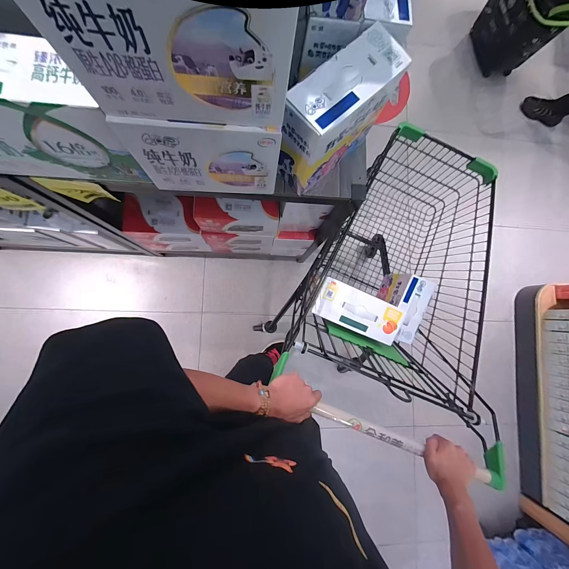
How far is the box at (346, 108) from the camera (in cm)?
51.2
